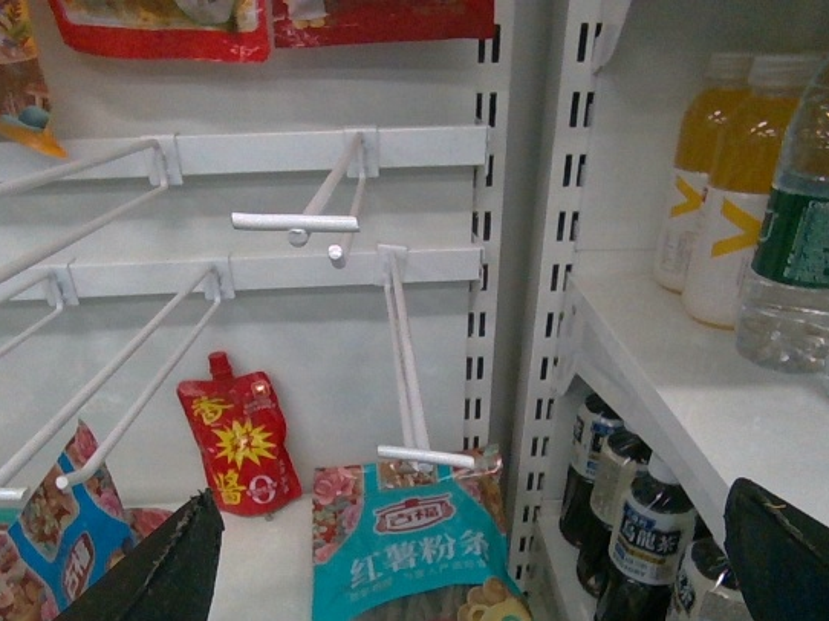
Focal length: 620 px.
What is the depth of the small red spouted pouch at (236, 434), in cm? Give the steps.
Physical size ~ 8.8 cm
Endpoints: (199, 447), (283, 419)
Size in pixels = sqrt((283 - 199)**2 + (447 - 419)**2) = 89 px
Distance from the camera = focal length * physical size / size in pixels = 620 * 8.8 / 89 = 61.3 cm
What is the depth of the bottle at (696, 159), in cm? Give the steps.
Physical size ~ 18.1 cm
Endpoints: (656, 280), (732, 54)
Size in pixels = sqrt((732 - 656)**2 + (280 - 54)**2) = 238 px
Distance from the camera = focal length * physical size / size in pixels = 620 * 18.1 / 238 = 47.2 cm
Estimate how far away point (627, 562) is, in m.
0.503
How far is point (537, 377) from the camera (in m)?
0.628
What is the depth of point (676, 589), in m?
0.449
